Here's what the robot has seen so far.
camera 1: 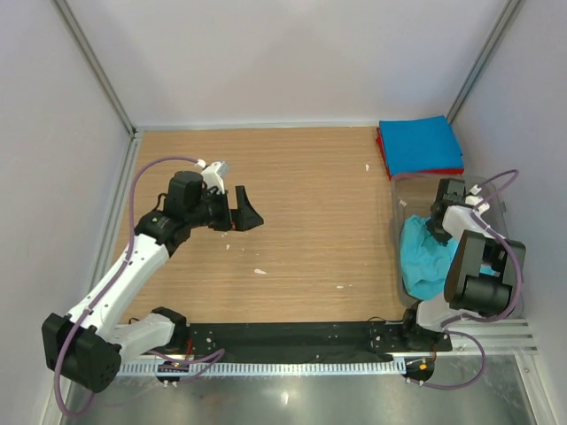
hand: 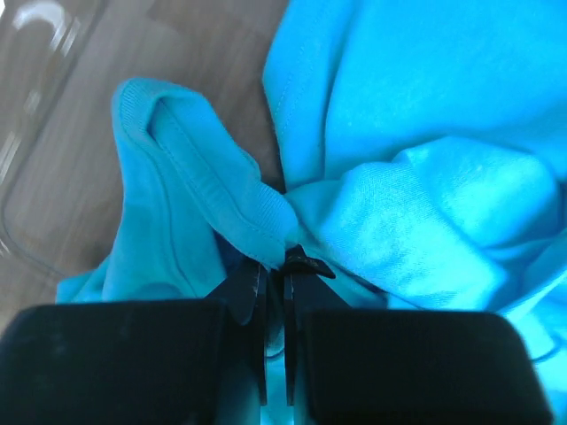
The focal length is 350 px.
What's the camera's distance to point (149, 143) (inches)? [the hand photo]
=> around 4.7 inches
